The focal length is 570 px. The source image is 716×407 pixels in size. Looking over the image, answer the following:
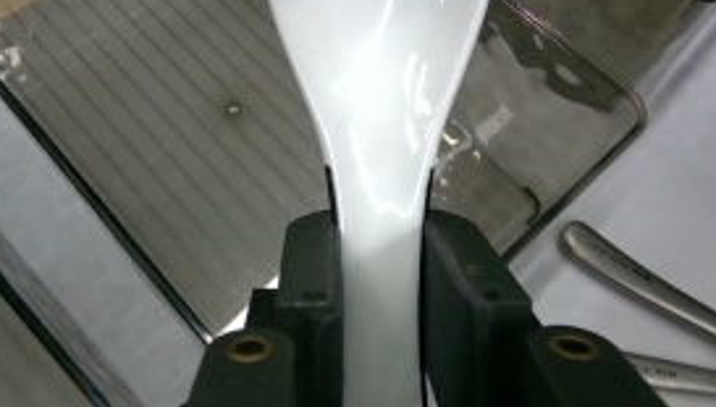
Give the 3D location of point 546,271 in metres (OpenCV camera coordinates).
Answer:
(0.080, 0.029, 0.245)

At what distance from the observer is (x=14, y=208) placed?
0.226 metres

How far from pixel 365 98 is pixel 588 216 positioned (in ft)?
0.663

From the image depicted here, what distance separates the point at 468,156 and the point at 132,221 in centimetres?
14.9

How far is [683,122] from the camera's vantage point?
29.0 cm

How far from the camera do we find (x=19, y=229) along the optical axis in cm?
22.2

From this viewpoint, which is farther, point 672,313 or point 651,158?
point 651,158

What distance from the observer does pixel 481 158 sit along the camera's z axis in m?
0.263

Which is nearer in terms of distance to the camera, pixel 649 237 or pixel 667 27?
pixel 667 27

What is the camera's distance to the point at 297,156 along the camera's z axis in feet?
0.826

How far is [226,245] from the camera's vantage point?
22.9cm

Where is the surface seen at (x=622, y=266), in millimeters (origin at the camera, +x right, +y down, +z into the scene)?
(111, 27, 244)

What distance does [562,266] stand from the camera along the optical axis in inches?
9.73

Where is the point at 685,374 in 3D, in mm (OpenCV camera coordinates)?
(130, 68, 230)

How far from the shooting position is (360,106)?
0.284 ft

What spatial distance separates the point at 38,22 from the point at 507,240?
0.240 metres

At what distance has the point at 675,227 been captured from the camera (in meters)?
0.263

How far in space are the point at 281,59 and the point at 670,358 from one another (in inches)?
8.43

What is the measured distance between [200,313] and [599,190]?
185 mm

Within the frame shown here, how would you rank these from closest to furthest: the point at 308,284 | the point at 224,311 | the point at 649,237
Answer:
the point at 308,284, the point at 224,311, the point at 649,237

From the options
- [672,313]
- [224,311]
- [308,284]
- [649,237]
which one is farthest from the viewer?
[649,237]

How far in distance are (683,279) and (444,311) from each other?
21.7 cm

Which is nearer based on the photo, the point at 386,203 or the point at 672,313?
the point at 386,203
